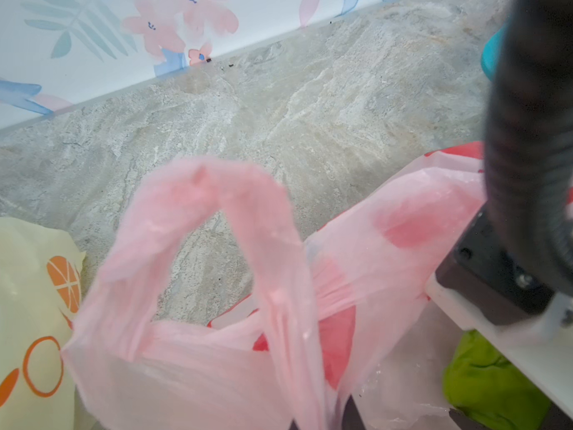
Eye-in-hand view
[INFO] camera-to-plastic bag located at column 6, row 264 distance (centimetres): 18.0
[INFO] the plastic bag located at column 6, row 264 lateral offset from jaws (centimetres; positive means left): 20.6
